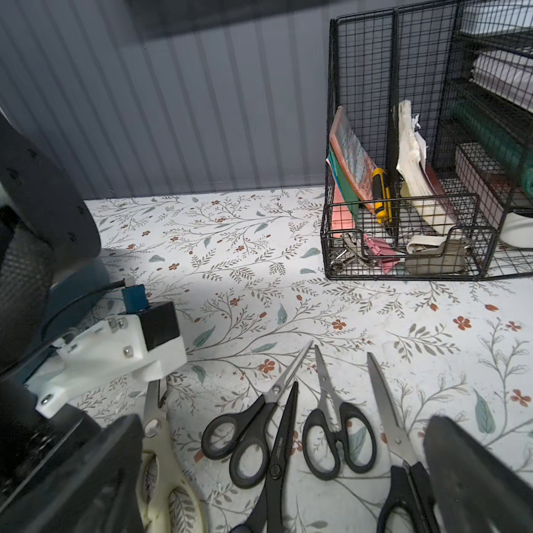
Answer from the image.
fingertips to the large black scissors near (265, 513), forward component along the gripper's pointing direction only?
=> 5.6 cm
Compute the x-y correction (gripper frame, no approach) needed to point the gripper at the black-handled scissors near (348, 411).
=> 5.2 cm to the right; 13.9 cm down
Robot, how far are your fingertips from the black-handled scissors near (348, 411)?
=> 18.9 cm
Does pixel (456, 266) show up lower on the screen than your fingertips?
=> no
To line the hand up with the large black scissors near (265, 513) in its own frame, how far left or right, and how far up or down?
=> 1.6 cm to the left; 16.4 cm down
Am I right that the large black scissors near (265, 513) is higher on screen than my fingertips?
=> no
